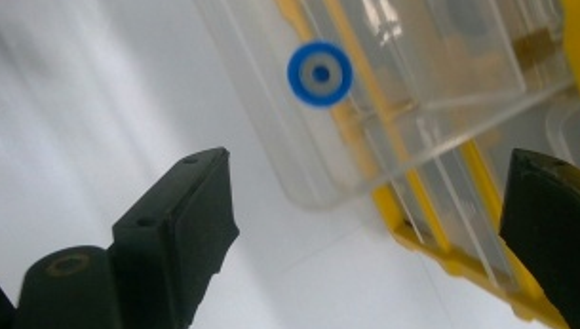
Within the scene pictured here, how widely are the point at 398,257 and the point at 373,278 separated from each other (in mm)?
34

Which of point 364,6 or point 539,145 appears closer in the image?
point 539,145

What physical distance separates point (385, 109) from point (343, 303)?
0.743 ft

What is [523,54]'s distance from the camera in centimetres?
20.2

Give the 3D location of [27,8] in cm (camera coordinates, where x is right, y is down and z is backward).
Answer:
(-21.6, -13.0, -36.6)

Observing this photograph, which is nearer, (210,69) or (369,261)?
(210,69)

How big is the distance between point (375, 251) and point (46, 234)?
30.5cm

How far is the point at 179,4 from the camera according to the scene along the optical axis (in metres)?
0.382

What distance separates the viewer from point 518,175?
93mm

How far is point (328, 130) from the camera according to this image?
413mm

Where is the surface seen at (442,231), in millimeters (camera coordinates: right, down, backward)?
(115, 50, -300)

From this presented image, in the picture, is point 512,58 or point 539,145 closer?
point 512,58

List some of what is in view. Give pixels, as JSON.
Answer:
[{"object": "blue ring", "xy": [320, 77]}, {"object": "clear drawer", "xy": [388, 61]}]

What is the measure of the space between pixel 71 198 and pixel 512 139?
1.179 feet

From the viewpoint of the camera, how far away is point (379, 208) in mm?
405

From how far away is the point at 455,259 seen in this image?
0.289 m

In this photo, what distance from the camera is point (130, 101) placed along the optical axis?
38.3cm

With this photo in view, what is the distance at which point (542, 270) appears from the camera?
3.40 inches
